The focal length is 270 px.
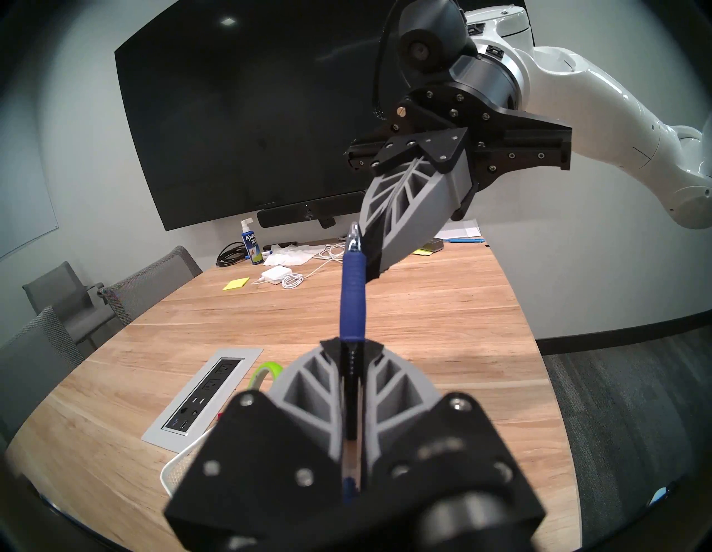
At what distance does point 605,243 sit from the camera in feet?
3.23

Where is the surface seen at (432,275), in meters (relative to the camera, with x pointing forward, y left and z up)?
(0.708, -0.206, -0.005)

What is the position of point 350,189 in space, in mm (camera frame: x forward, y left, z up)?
(999, 12, 317)

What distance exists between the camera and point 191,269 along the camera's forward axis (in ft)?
3.90

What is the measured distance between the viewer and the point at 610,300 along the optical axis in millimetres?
1081

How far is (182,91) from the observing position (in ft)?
3.12

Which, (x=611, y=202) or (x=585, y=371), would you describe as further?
(x=585, y=371)

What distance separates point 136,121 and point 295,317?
1242 millimetres

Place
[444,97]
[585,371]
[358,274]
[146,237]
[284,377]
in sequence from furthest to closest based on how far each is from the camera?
1. [146,237]
2. [585,371]
3. [444,97]
4. [358,274]
5. [284,377]

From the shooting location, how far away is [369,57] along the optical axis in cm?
79.3

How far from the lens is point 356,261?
0.12 metres

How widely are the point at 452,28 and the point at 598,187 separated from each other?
1216 millimetres

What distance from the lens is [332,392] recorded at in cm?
8.6

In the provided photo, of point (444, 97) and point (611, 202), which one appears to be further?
point (611, 202)

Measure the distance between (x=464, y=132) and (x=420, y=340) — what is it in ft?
1.34

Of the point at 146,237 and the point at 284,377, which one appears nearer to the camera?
the point at 284,377

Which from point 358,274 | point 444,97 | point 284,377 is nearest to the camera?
point 284,377

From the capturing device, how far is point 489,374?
38.2cm

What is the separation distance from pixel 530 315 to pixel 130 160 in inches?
86.73

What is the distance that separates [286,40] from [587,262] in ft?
4.80

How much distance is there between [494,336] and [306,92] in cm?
94.6

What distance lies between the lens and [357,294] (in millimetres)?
119

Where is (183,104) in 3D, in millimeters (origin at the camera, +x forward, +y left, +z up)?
(975, 702, 697)
